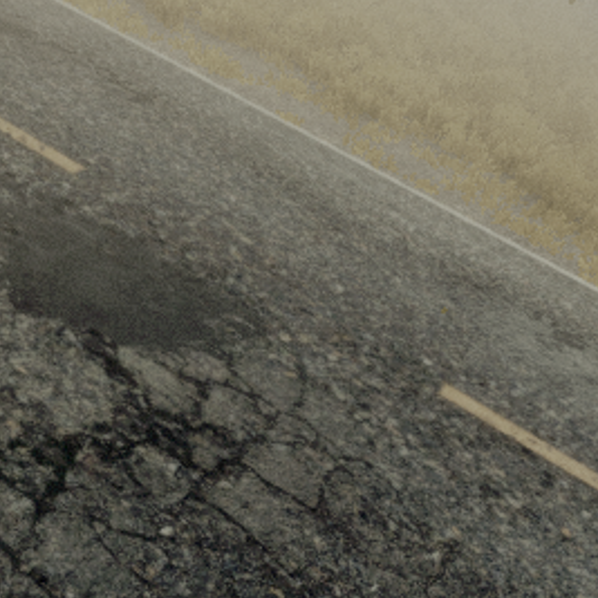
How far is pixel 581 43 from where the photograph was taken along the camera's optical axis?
1980 centimetres

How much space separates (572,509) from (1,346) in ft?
12.8

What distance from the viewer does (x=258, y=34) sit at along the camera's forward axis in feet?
40.2

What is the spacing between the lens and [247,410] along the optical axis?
4532 mm

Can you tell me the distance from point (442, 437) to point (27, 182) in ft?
12.3

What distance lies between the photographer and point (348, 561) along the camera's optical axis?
3.90 meters

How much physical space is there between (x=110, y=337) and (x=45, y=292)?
1.87ft

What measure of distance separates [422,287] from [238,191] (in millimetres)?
1914

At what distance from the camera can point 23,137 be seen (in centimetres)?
623

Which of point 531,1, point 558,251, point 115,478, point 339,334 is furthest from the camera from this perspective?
point 531,1

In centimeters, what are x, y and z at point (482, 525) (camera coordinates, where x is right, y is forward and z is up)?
(112, 453, -143)

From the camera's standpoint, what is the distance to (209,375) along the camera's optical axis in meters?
4.67

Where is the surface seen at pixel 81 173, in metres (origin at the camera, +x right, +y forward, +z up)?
(-1.88, 6.11, 1.04)

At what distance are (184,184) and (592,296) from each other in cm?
454

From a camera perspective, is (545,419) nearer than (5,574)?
No

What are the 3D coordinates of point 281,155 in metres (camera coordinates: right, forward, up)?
(-0.26, 8.15, 1.49)

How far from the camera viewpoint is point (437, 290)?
22.5 feet

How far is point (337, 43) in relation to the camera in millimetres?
12896

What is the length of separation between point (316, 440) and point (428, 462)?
795 millimetres

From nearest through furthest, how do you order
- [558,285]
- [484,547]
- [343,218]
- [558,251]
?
1. [484,547]
2. [343,218]
3. [558,285]
4. [558,251]

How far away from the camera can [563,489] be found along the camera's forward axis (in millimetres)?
5131

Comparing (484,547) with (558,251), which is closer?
(484,547)

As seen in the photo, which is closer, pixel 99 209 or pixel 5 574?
pixel 5 574
